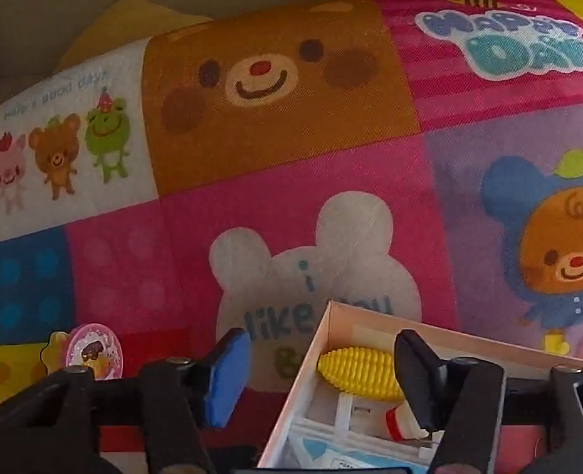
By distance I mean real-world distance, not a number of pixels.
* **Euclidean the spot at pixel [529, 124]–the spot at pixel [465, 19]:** 10.8cm.
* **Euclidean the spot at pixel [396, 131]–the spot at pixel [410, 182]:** 3.3cm.
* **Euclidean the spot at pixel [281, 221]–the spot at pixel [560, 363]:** 20.2cm.
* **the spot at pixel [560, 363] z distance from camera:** 24.0cm.
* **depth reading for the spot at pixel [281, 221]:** 31.2cm.
